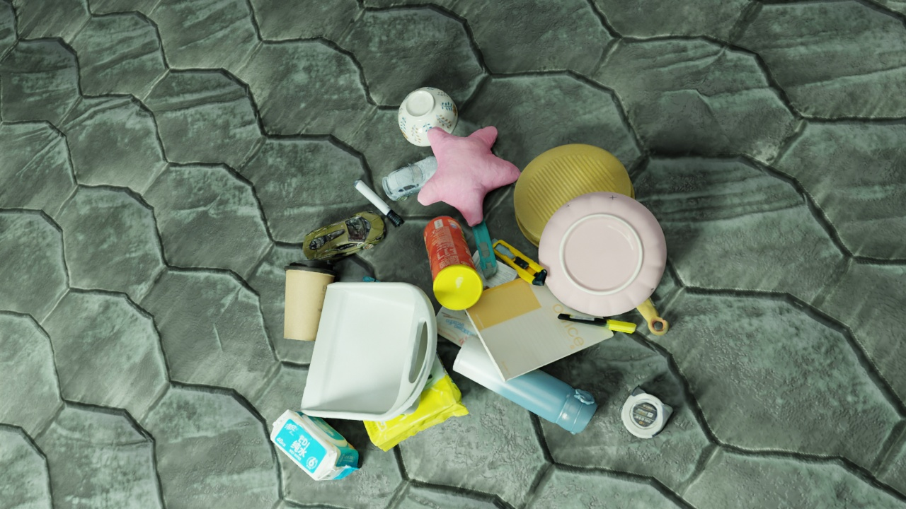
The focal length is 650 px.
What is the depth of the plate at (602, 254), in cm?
98.2
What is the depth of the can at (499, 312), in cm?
102.0
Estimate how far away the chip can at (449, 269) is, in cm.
102.6
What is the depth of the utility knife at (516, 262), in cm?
105.0
